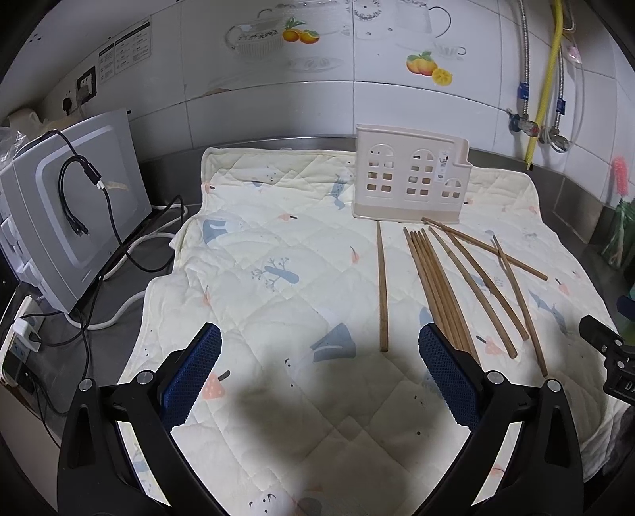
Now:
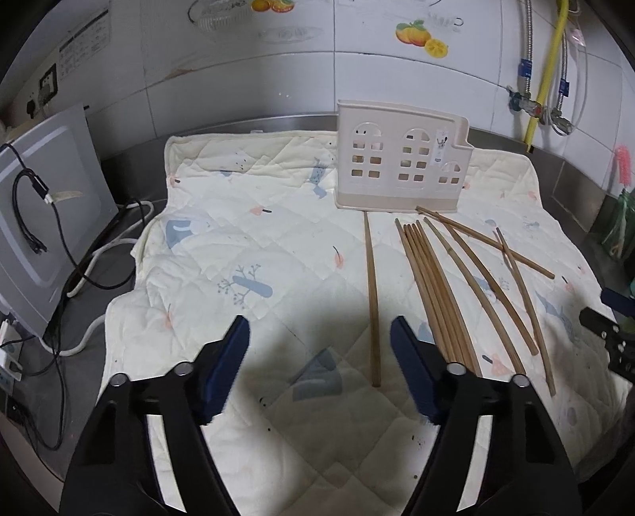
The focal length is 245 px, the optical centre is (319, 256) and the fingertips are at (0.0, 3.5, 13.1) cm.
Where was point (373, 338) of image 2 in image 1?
[381, 316]
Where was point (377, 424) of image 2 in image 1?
[385, 386]
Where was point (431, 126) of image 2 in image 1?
[435, 147]
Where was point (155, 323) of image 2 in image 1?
[194, 300]
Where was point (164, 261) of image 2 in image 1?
[202, 252]
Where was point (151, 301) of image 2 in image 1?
[190, 283]
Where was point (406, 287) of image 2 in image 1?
[411, 281]
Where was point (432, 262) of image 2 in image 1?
[434, 262]
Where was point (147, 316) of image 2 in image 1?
[186, 294]
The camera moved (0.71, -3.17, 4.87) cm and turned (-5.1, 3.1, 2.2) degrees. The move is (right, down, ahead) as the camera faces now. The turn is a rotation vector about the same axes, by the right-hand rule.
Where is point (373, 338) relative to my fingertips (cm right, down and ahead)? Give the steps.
Same point in image 1: (381, 316)
Lens distortion: small
With the camera's turn undone = (381, 316) rotated by (5.1, -3.1, -2.2) degrees = (368, 291)
Disparity in y = 291 - 338 = -47 px
Pixels from centre = 291 - 256 = 35 px
Depth = (focal length * move down - pixels from centre * move ahead) / disparity = (245 * (-3.17) - 35 * 4.87) / (-47) = (-776.65 - 170.45) / (-47) = -947.1 / (-47) = 20.2 cm
Right of the camera ≈ 4.6 cm
Down from the camera ≈ 7.1 cm
From the fingertips = (right, down, depth) - fingertips = (4.6, 7.1, 20.2) - (0.0, 3.5, 13.1) = (4.6, 3.6, 7.1) cm
Between the fingers? no
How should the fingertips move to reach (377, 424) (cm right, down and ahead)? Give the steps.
Same point in image 1: (385, 386)
Lens distortion: too large to triangulate
Depth ≈ 14.2 cm
Right of the camera ≈ 4.1 cm
Down from the camera ≈ 12.0 cm
From the fingertips = (right, down, depth) - fingertips = (4.1, 12.0, 14.2) - (0.0, 3.5, 13.1) = (4.1, 8.5, 1.1) cm
Between the fingers? no
